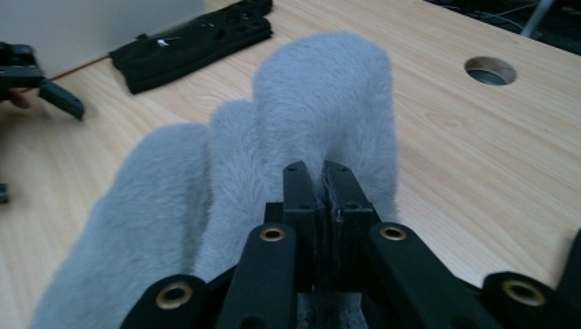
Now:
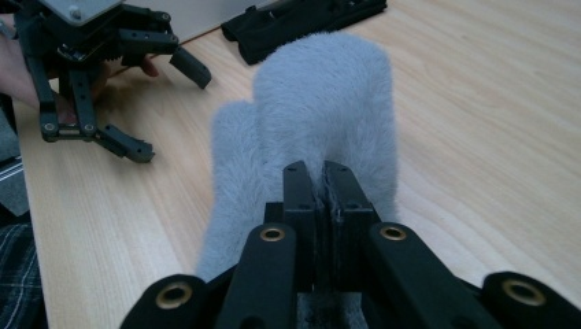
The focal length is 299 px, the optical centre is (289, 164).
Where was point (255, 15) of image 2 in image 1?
[142, 44]
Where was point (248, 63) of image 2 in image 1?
[132, 93]
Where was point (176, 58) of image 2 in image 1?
[43, 91]
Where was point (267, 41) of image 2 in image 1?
[150, 70]
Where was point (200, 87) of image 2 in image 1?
[78, 118]
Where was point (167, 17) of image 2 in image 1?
[29, 49]
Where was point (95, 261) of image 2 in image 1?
out of view
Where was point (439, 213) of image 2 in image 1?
hidden
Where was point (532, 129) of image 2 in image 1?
hidden
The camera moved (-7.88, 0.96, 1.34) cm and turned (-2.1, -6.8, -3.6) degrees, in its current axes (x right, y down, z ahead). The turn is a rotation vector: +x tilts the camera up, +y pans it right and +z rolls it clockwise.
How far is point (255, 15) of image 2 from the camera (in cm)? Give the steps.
Match in image 1: (142, 44)
Lens distortion: small
Without the rotation = (142, 44) rotated by (2.1, 6.8, 3.6) degrees = (190, 30)
Parallax in x = 190 − 255 = -65 px
Pixels from centre = 190 − 289 = -99 px
Depth = (focal length × move right − pixels from centre × move ahead) / parallax = (299 × (-7.88) − (-99) × 1.34) / (-65) = (-2356.12 − (-132.66)) / (-65) = -2223.46 / (-65) = 34.2 cm
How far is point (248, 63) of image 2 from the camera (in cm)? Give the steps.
Match in image 1: (132, 93)
Lens distortion: small
Without the rotation = (132, 93) rotated by (2.1, 6.8, 3.6) degrees = (178, 77)
Parallax in x = 178 − 248 = -70 px
Pixels from centre = 178 − 289 = -111 px
Depth = (focal length × move right − pixels from centre × move ahead) / parallax = (299 × (-7.88) − (-111) × 1.34) / (-70) = (-2356.12 − (-148.74)) / (-70) = -2207.38 / (-70) = 31.5 cm
